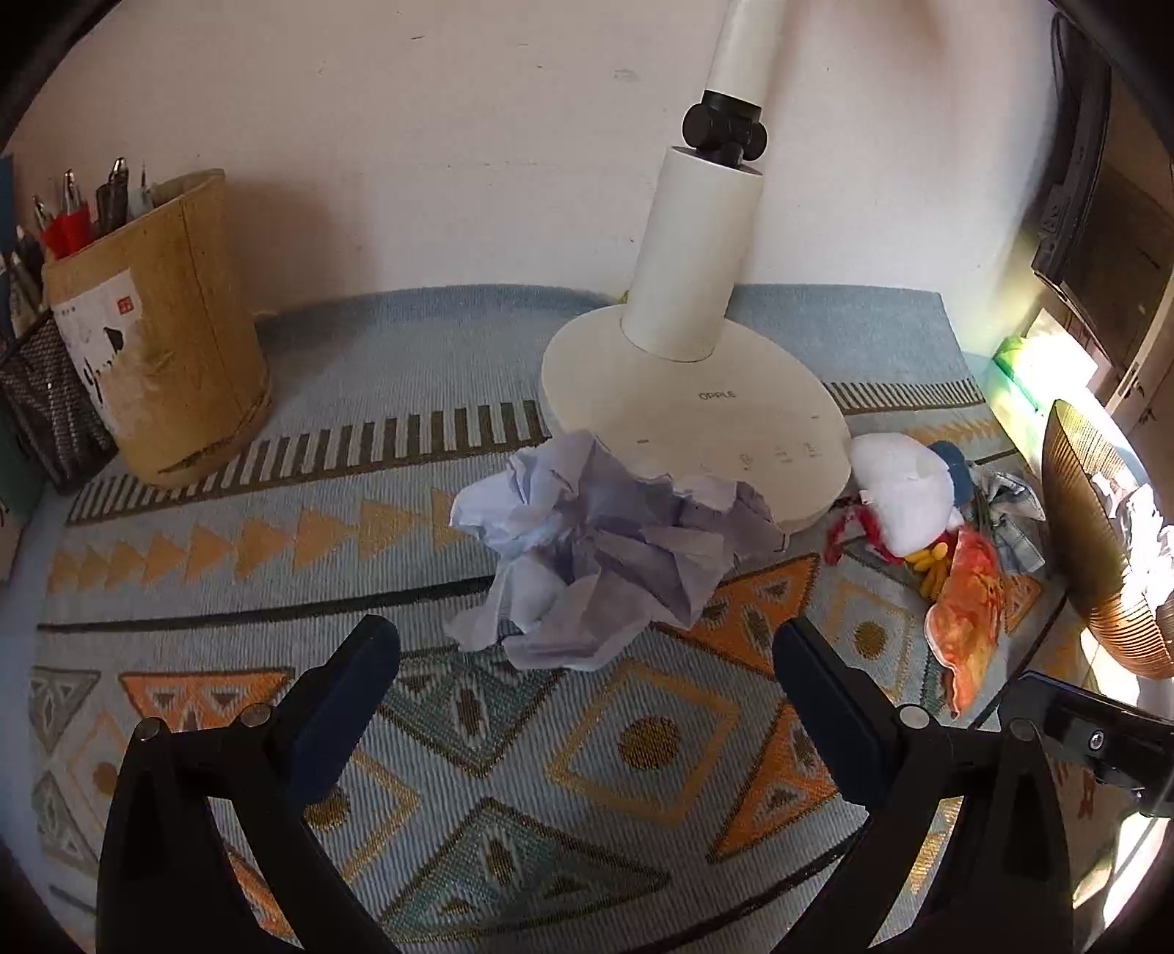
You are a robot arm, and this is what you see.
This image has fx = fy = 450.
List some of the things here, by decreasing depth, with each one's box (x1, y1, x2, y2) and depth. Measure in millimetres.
- white desk lamp: [542, 0, 850, 531]; 195 mm
- white plush toy: [850, 433, 954, 557]; 157 mm
- crumpled white paper: [446, 432, 784, 671]; 115 mm

